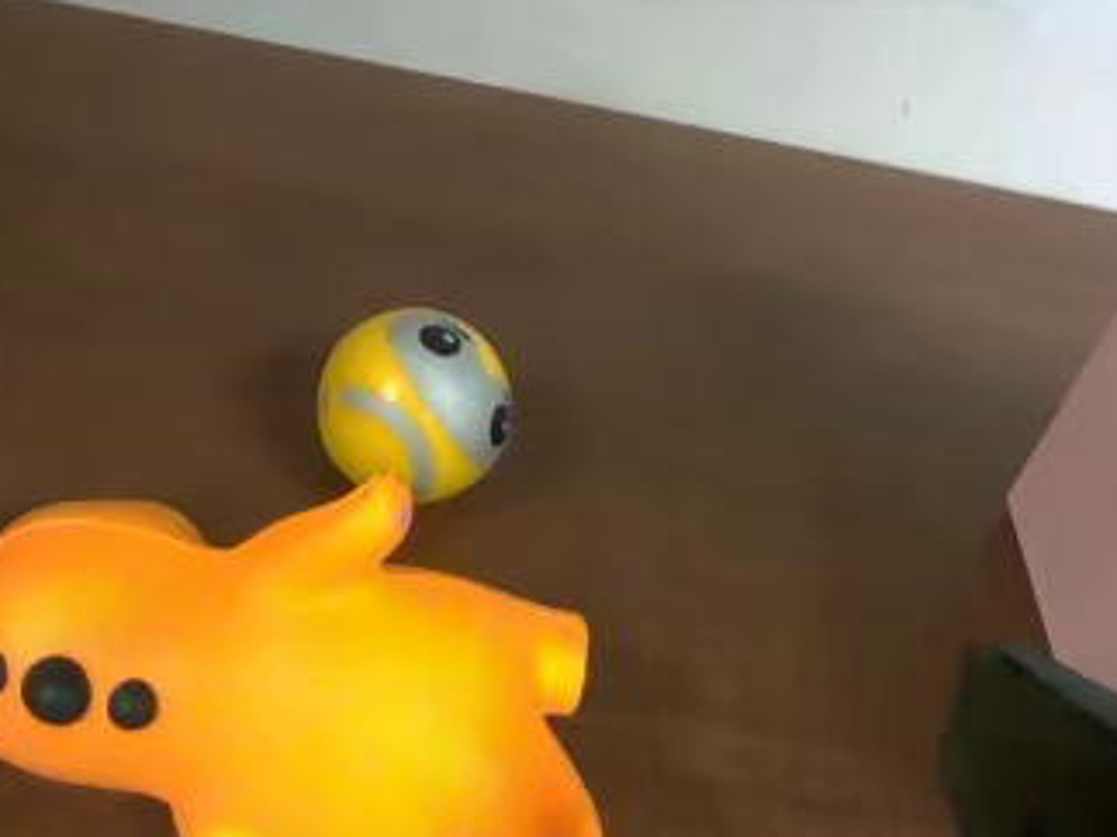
**Question:** Is it the ball located at (413,385) or the orange toy animal located at (292,686) that's closer to the camera?
**Answer:** orange toy animal

**Question:** Could a parallel gripper set to 0.08 m close around the ball located at (413,385)? Reply YES or NO.
**Answer:** YES

**Question:** How far apart are the ball located at (413,385) and the orange toy animal located at (292,686) in real space, point to point? Measure in m. Just the number.
**Answer:** 0.108

